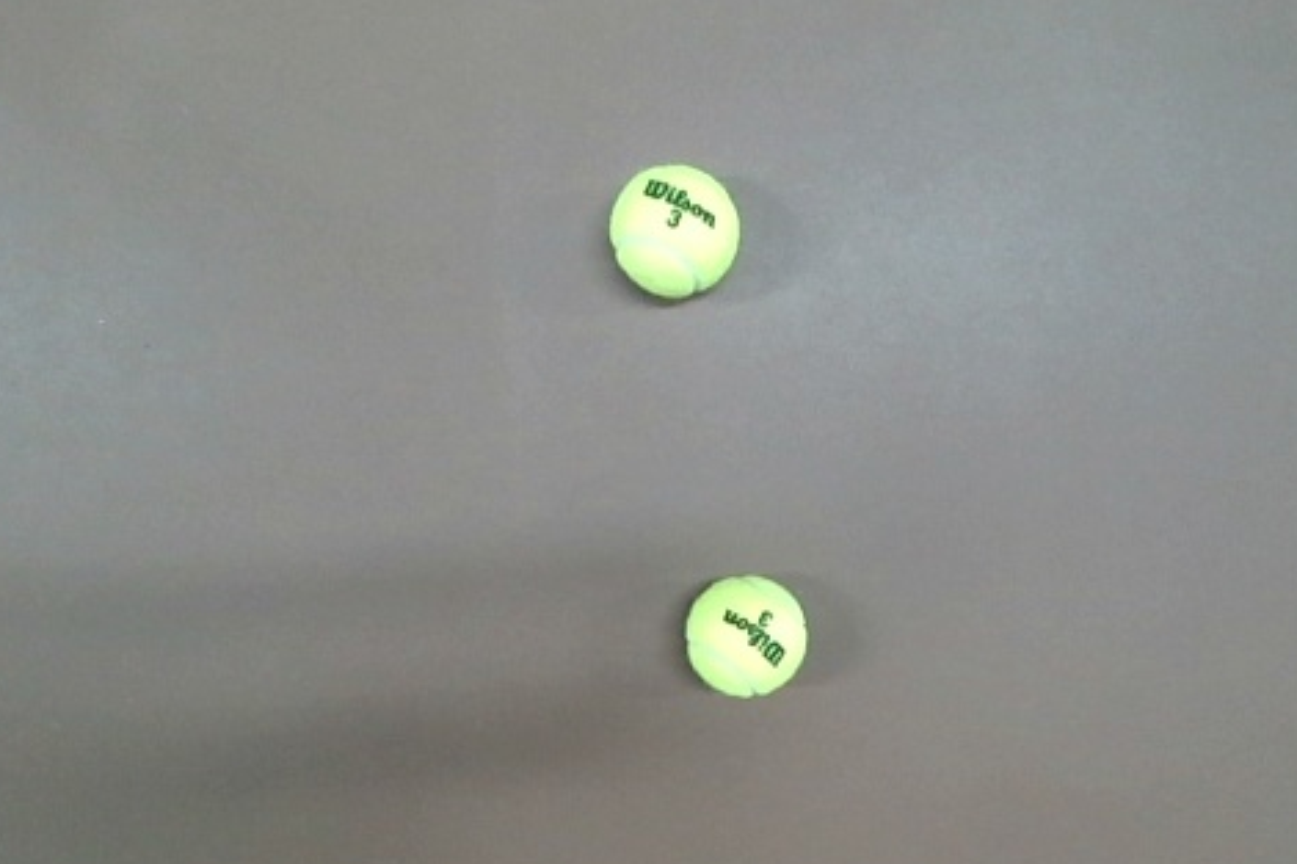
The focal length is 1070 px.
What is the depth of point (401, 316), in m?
0.62
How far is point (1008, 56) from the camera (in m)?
0.59
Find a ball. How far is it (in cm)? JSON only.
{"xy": [674, 216], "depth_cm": 54.7}
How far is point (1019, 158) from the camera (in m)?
0.60
